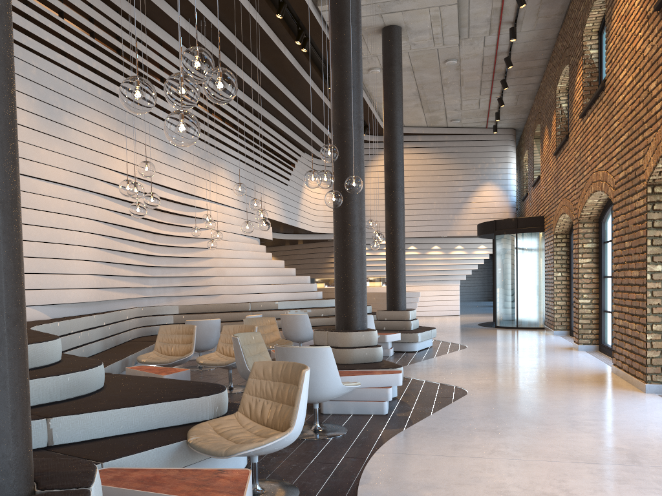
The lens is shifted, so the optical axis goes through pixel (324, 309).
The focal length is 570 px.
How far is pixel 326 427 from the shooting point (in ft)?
16.1

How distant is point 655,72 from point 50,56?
6607mm

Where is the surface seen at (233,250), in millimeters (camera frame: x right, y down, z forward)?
(-1843, -1194, 11583)

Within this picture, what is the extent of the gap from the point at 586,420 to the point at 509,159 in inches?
597

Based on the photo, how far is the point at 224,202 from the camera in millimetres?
11401

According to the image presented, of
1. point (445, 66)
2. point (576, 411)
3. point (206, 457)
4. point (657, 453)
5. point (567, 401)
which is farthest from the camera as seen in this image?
point (445, 66)

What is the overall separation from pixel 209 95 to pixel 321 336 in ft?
13.5

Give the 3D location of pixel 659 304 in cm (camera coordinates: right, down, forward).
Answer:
(354, -5, 602)

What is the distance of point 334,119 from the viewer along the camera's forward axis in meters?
6.48

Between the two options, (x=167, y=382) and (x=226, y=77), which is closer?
(x=226, y=77)

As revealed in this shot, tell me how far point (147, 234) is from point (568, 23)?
331 inches

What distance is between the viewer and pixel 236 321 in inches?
442

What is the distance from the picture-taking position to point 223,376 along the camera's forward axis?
25.9ft

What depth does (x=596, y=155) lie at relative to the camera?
828 cm

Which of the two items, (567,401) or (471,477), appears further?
(567,401)

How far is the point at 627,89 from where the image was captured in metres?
6.66

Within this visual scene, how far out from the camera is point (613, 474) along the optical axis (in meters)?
3.61

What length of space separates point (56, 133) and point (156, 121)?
240 cm

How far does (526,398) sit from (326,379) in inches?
100

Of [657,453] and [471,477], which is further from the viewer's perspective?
[657,453]

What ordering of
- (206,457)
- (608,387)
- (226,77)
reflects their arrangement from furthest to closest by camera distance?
(608,387), (206,457), (226,77)

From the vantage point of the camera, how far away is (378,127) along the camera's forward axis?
1730 cm

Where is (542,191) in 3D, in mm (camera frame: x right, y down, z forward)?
(5402, -2926, 14103)
